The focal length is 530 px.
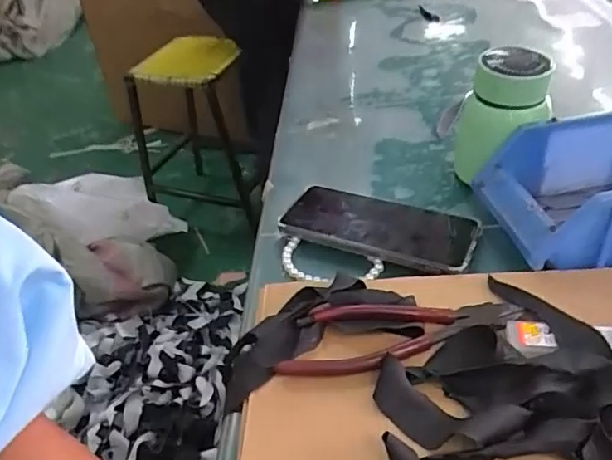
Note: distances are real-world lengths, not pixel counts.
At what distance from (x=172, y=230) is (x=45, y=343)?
1.482m

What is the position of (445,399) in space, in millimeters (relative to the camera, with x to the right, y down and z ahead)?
(86, 104, 327)

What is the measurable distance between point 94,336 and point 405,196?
0.987m

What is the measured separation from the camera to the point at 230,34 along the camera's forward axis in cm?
163.3

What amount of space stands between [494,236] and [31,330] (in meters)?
0.379

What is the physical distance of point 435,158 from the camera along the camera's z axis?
1.931ft

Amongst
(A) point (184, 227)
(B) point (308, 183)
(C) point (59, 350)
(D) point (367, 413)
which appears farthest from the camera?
(A) point (184, 227)

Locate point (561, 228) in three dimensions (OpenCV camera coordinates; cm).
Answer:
(18.5, -0.1, 38.6)

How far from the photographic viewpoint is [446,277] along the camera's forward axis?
406 mm

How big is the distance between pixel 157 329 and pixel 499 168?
1065 mm

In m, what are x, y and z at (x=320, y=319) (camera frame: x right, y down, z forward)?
(0.010, 0.062, 0.372)

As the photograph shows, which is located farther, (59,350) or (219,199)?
(219,199)

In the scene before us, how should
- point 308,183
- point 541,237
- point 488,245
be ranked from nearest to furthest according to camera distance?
point 541,237 → point 488,245 → point 308,183

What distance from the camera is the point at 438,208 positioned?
0.493m

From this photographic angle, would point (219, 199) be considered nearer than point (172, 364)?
No

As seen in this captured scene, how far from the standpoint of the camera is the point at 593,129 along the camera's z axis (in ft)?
1.548

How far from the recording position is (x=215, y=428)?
1.092 m

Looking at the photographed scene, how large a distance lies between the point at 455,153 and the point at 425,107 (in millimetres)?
158

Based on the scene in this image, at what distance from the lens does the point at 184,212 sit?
1907mm

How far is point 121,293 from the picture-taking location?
1.297 meters

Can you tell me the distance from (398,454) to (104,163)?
2.265 meters

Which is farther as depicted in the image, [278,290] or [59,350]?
[278,290]

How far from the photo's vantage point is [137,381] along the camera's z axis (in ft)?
3.704
